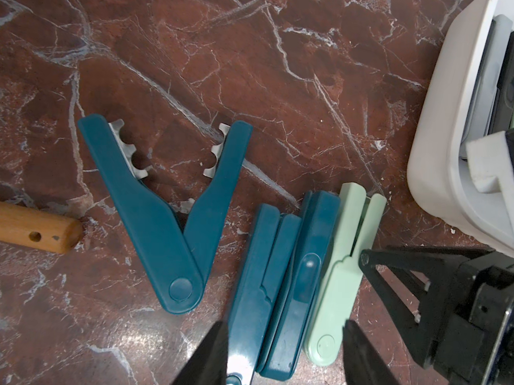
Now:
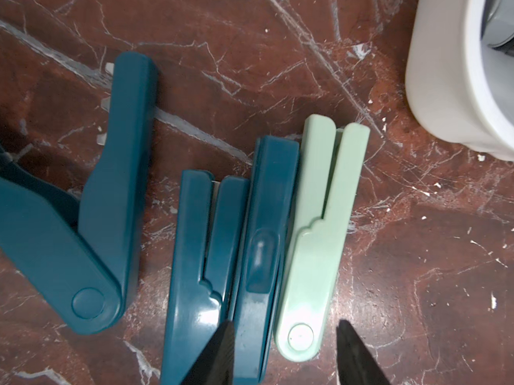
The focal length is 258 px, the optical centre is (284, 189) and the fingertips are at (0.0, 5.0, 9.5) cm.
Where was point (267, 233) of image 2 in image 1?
[315, 257]
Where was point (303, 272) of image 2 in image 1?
[333, 294]
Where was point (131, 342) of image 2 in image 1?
[185, 333]
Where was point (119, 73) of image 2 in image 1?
[232, 133]
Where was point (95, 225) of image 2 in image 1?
[195, 232]
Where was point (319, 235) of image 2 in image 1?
[347, 268]
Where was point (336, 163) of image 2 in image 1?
[364, 218]
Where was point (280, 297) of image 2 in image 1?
[314, 311]
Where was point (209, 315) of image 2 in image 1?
[261, 314]
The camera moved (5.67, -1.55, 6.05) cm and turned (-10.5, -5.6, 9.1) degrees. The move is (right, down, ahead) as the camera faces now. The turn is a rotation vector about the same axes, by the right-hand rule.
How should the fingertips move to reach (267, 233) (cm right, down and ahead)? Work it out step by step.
Same point in image 1: (315, 257)
Lens distortion: small
With the camera's turn undone = (315, 257) rotated by (10.5, 5.6, -9.1) degrees = (346, 202)
Parallax in x = 346 - 267 = 79 px
Pixels from centre = 346 - 284 = 62 px
Depth = (focal length × move right - pixels from centre × move ahead) / parallax = (258 × 5.67 - 62 × 6.05) / 79 = (1462.86 - 375.1) / 79 = 1087.76 / 79 = 13.8 cm
Right of the camera = (x - centre x) × depth / focal length = (267 - 284) × 13.8 / 258 = -0.9 cm
Down from the camera = (y - centre y) × depth / focal length = (233 - 189) × 13.8 / 258 = 2.4 cm
Offset = (right, down, depth) - fingertips = (-0.9, 2.4, 13.8) - (0.0, 5.0, 9.5) = (-0.9, -2.6, 4.3) cm
Would the fingertips close on that exact spot? no
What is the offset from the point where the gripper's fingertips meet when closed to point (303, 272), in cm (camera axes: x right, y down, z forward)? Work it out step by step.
Same point in image 1: (333, 294)
Lens distortion: small
With the camera's turn undone = (333, 294) rotated by (10.5, 5.6, -9.1) degrees = (368, 234)
Parallax in x = 368 - 303 = 65 px
Pixels from centre = 368 - 284 = 84 px
Depth = (focal length × move right - pixels from centre × move ahead) / parallax = (258 × 5.67 - 84 × 6.05) / 65 = (1462.86 - 508.2) / 65 = 954.66 / 65 = 14.7 cm
Right of the camera ≈ 1.1 cm
Down from the camera ≈ 4.4 cm
Offset = (right, down, depth) - fingertips = (1.1, 4.4, 14.7) - (0.0, 5.0, 9.5) = (1.1, -0.6, 5.2) cm
Would the fingertips close on that exact spot? no
